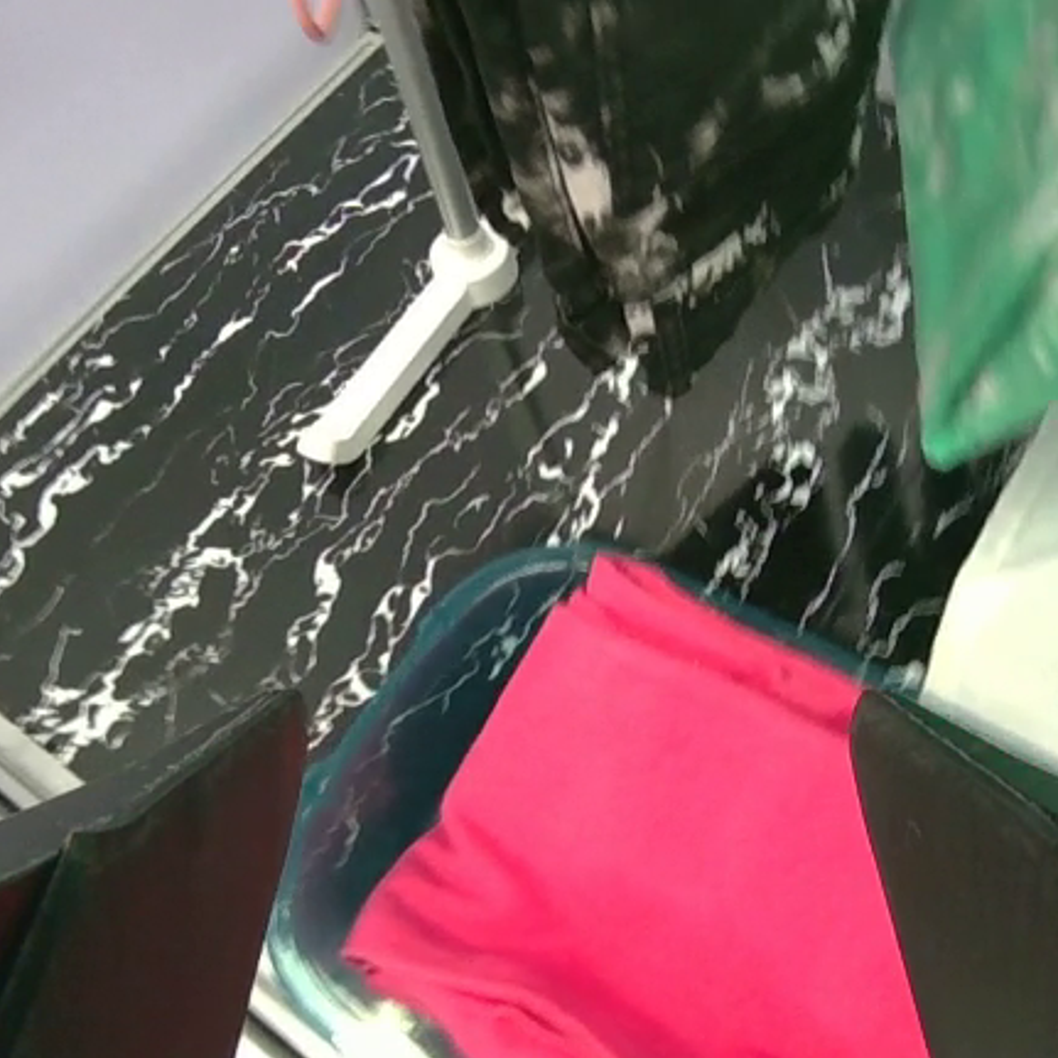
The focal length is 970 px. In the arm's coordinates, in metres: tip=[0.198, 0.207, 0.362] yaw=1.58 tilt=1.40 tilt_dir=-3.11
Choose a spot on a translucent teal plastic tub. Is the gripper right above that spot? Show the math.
Translucent teal plastic tub: pixel (371, 799)
Where the gripper would land: (698, 985)
Gap right in the picture ≈ -0.151 m
Gap up in the picture ≈ 0.087 m
Picture right, in the arm's axes = (cos(yaw), sin(yaw)) = (cos(1.58), sin(1.58)) = (-0.009, 1.000)
Picture up, in the arm's axes = (-sin(yaw), cos(yaw)) = (-1.000, -0.009)
Move = gap right × picture right + gap up × picture up = -0.151 × (-0.009, 1.000) + 0.087 × (-1.000, -0.009) = (-0.086, -0.152) m
New position = tip + move = (0.198, 0.207) + (-0.086, -0.152) = (0.112, 0.055) m
Distance to move = √((-0.086)² + (-0.152)²) = 0.175 m
Lined up (within 0.02 m)? 0.175 ≥ 0.02, so no
